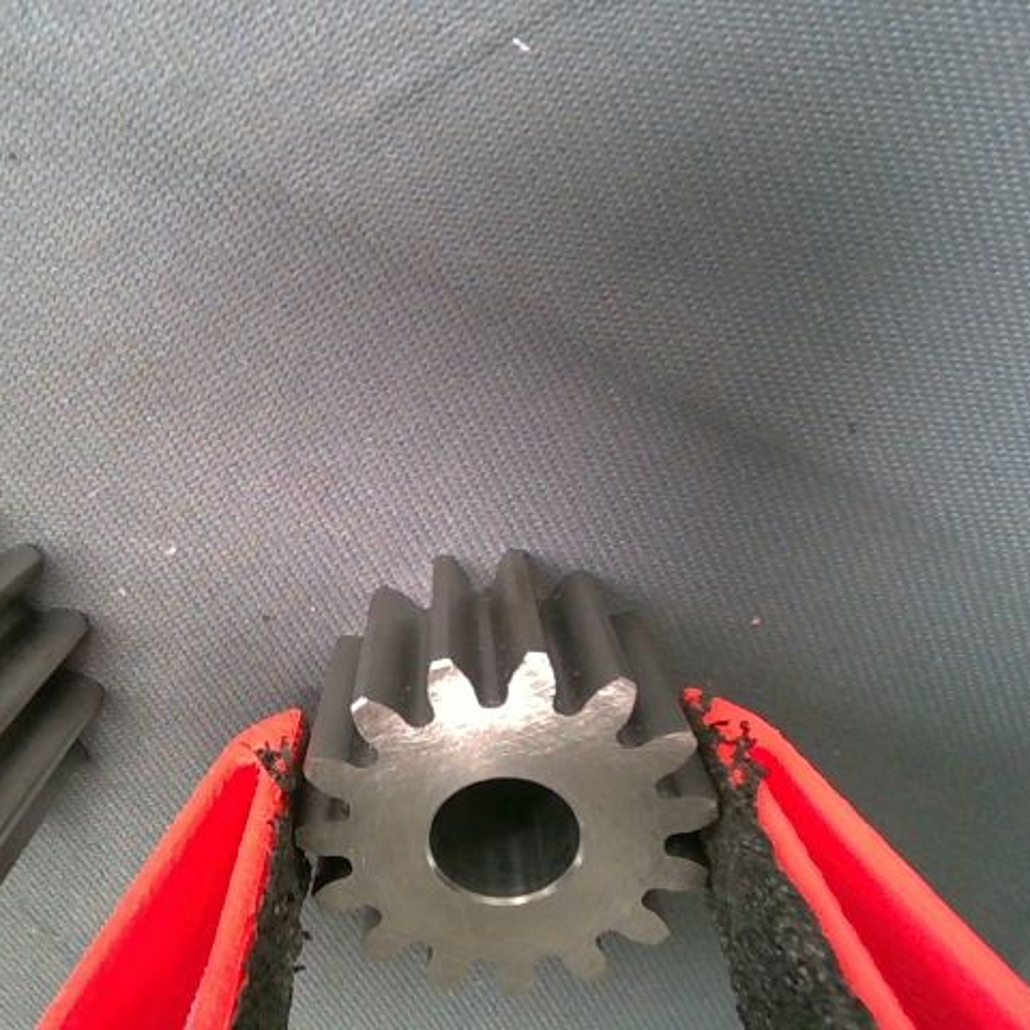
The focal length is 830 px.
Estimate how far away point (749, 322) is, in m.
0.088
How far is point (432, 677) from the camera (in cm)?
7.4
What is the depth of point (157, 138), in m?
0.084
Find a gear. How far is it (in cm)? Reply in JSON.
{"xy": [498, 803], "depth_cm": 8.9}
